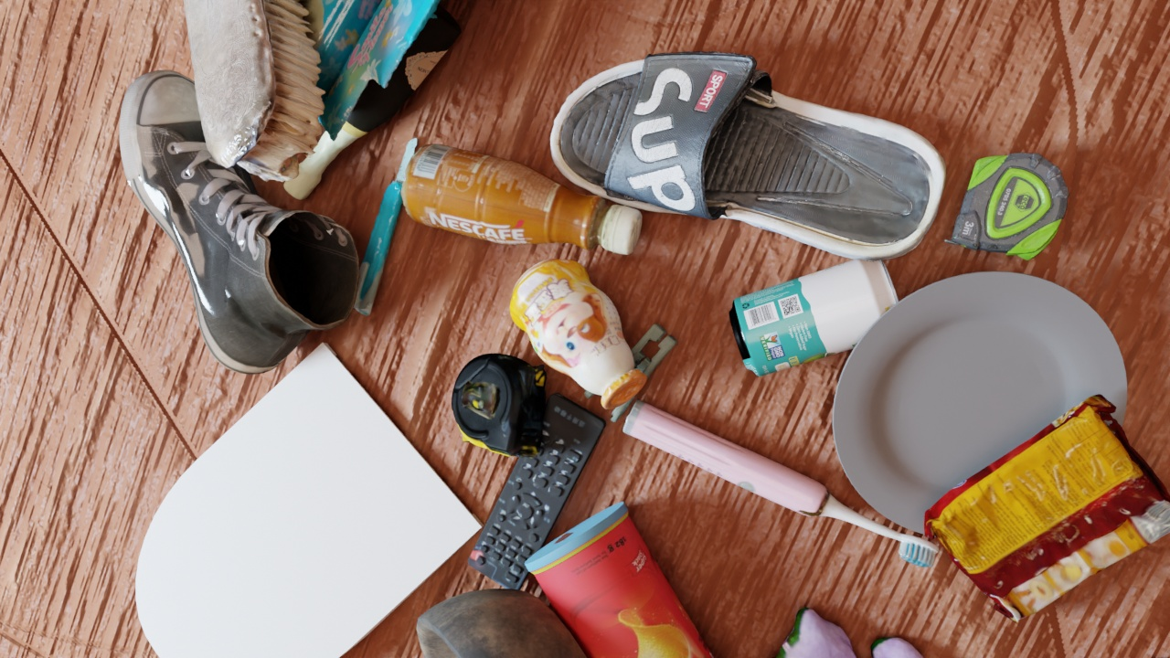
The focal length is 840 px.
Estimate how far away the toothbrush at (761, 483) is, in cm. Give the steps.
Opposite edges: (628, 416), (936, 555)
Physical size across the line of sight ≈ 23.1 cm
Size in pixels = √((936 - 628)² + (555 - 416)²) = 338 px
Depth = focal length · physical size / size in pixels = 840 · 23.1 / 338 = 57.4 cm
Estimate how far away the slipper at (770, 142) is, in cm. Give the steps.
Opposite edges: (562, 105), (942, 194)
Physical size across the line of sight ≈ 25.7 cm
Size in pixels = √((942 - 562)² + (194 - 105)²) = 390 px
Depth = focal length · physical size / size in pixels = 840 · 25.7 / 390 = 55.4 cm
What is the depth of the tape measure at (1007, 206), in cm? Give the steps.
Opposite edges: (1031, 153), (995, 252)
Physical size across the line of sight ≈ 6.6 cm
Size in pixels = √((1031 - 995)² + (252 - 153)²) = 105 px
Depth = focal length · physical size / size in pixels = 840 · 6.6 / 105 = 52.8 cm
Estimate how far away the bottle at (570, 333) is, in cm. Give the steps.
Opposite edges: (527, 269), (631, 399)
Physical size across the line of sight ≈ 11.4 cm
Size in pixels = √((631 - 527)² + (399 - 269)²) = 166 px
Depth = focal length · physical size / size in pixels = 840 · 11.4 / 166 = 57.7 cm
